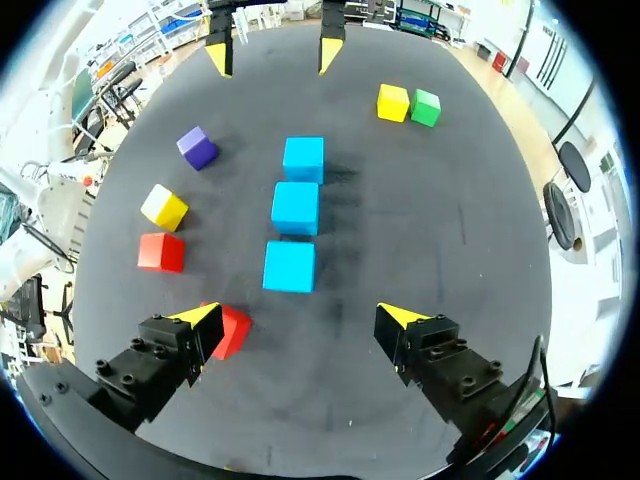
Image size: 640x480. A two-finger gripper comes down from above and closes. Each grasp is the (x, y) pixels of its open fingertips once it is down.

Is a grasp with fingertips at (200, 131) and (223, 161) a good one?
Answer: Yes

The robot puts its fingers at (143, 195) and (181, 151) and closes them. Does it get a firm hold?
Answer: No

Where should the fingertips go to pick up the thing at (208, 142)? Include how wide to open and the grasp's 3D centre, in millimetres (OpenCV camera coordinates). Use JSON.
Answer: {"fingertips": [[181, 167], [221, 137]], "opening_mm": 54, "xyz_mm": [-113, -87, 195]}

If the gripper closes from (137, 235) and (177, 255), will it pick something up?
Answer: No

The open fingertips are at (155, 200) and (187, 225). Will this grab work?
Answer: Yes

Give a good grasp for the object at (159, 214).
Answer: [[149, 225], [193, 193]]

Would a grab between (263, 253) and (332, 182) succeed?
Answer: No

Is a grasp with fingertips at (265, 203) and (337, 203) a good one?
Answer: Yes

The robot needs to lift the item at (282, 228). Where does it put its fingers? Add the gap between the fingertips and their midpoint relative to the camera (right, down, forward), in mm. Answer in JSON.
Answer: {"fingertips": [[266, 213], [333, 215]], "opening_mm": 52, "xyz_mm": [-5, -14, 162]}

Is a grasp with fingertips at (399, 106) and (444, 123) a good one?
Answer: No

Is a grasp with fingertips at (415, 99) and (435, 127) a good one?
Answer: Yes

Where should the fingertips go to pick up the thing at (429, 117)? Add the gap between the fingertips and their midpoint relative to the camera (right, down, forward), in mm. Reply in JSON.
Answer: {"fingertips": [[396, 94], [450, 122]], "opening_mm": 76, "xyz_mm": [143, -154, 195]}

